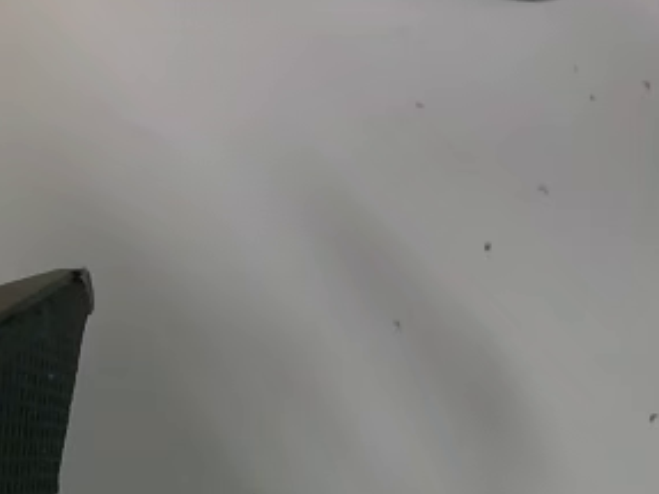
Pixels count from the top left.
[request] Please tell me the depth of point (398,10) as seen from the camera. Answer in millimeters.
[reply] about 226 millimeters
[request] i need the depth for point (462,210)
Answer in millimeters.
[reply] about 197 millimeters
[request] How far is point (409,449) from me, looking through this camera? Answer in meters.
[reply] about 0.168 meters
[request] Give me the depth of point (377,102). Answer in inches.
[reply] about 8.3 inches
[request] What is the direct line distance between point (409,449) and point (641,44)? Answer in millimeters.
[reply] about 129 millimeters
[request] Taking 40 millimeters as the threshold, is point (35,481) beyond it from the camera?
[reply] yes
